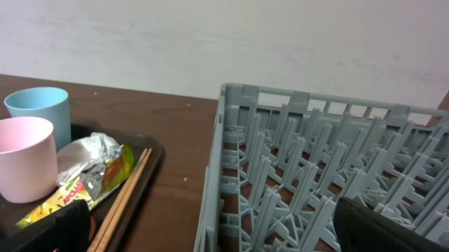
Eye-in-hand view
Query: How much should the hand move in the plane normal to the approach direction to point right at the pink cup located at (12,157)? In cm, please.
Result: 19.9 cm left; 4.9 cm down
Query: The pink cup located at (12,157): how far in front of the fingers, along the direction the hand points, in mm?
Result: 129 mm
